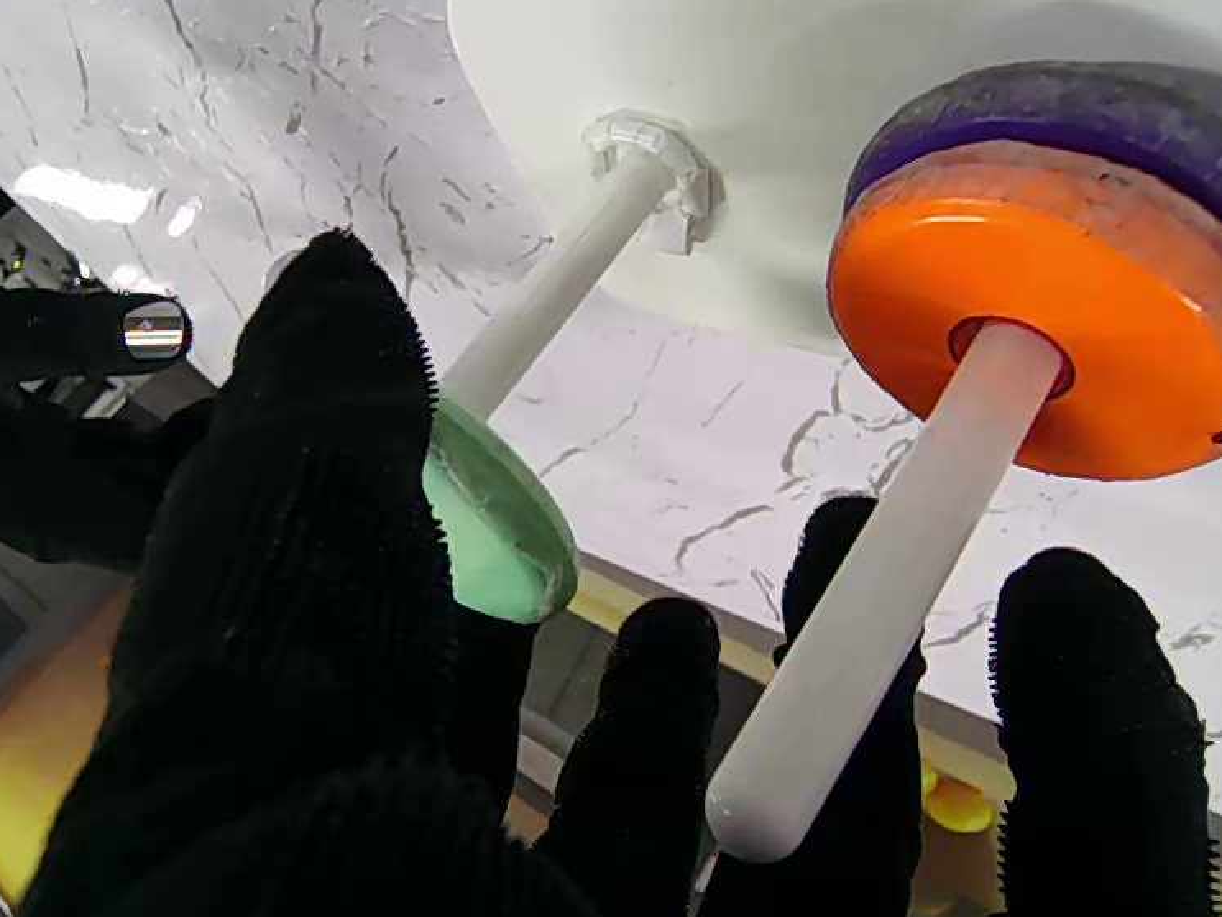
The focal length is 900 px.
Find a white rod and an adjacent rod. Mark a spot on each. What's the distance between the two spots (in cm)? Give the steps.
White rod: pixel (549, 294), depth: about 14.6 cm
Adjacent rod: pixel (877, 600), depth: about 9.3 cm
Offset across the image: about 5.4 cm
Depth offset = 14.6 - 9.3 = 5.3 cm
Straight-line distance = sqrt(offset across the image^2 + depth offset^2) = sqrt(5.4^2 + 5.3^2) = 7.6 cm
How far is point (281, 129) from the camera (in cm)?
31.5
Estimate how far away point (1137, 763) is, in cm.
11.5
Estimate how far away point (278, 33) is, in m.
0.265
